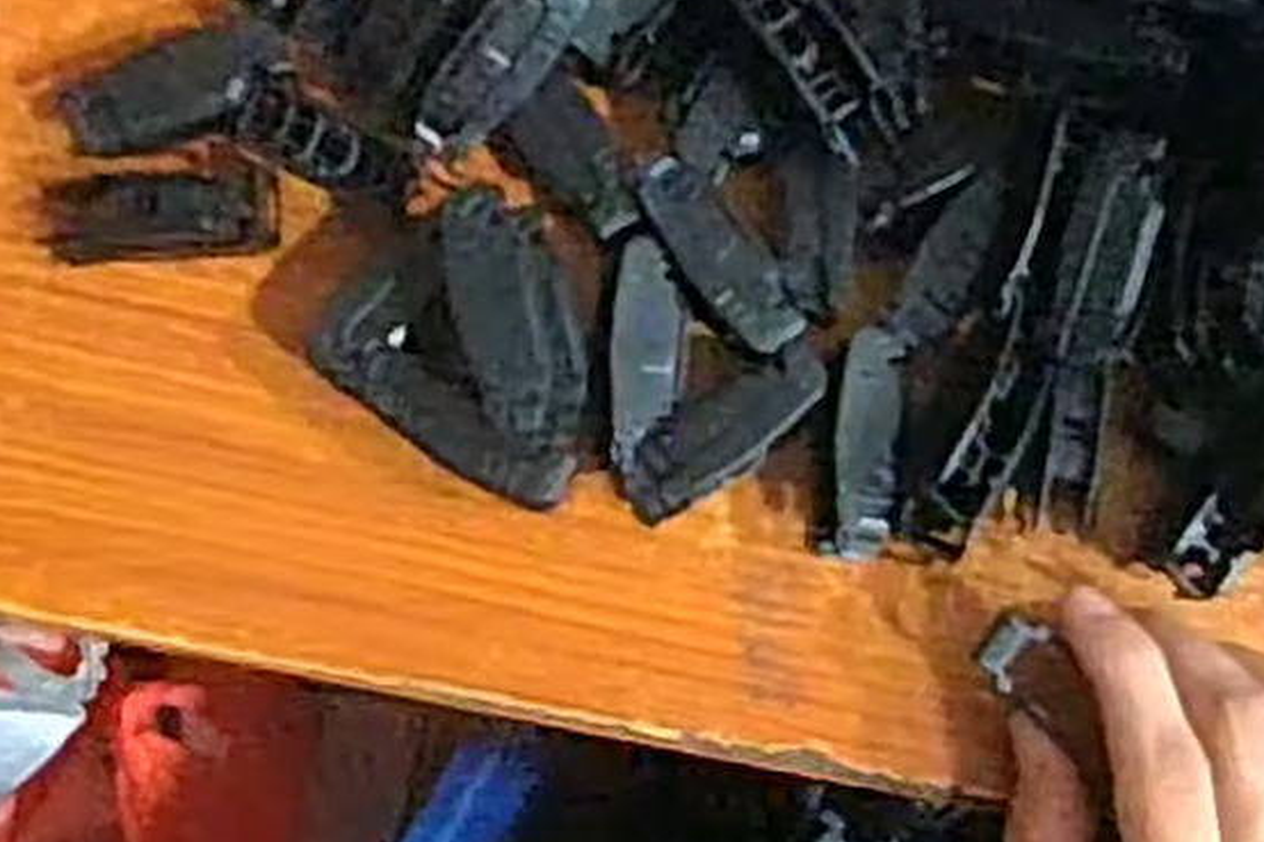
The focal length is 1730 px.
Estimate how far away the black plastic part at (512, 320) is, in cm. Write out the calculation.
Opposite edges: (475, 189), (552, 452)
Real span: about 5.7 cm
Apparent span = sqrt((552 - 475)^2 + (452 - 189)^2) = 274 px
Distance = focal length * real span / apparent span = 1730 * 5.7 / 274 = 36.0 cm
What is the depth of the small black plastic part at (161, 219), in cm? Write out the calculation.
Opposite edges: (42, 218), (281, 207)
Real span: about 5.2 cm
Apparent span = sqrt((281 - 42)^2 + (218 - 207)^2) = 239 px
Distance = focal length * real span / apparent span = 1730 * 5.2 / 239 = 37.6 cm
